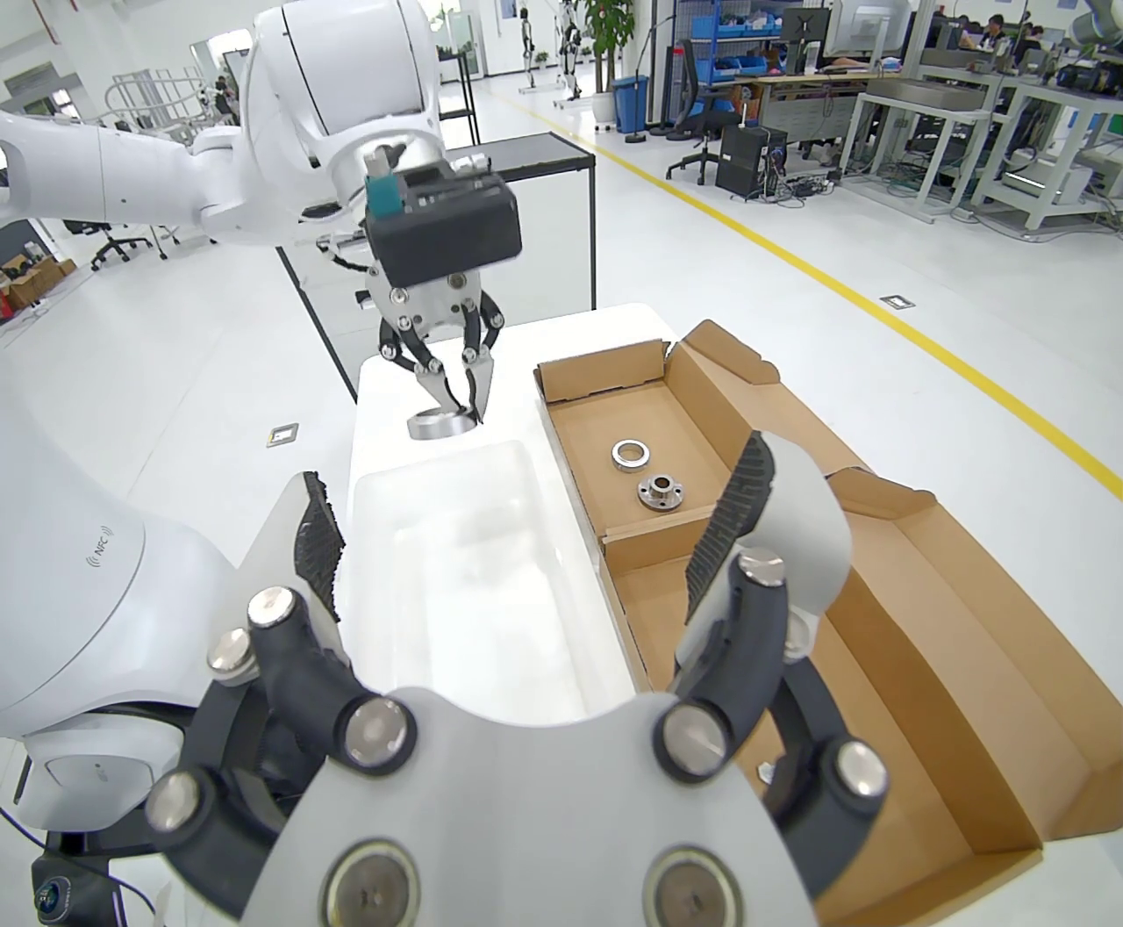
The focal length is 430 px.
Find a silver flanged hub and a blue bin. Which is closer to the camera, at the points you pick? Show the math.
Silver flanged hub: pixel (661, 493), depth ≈ 51.9 cm
Blue bin: pixel (629, 101), depth ≈ 446.0 cm
Depths: 51.9 < 446.0
Closer to the camera: silver flanged hub
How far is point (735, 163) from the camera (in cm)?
307.2
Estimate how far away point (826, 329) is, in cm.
189.9
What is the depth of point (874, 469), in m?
1.352
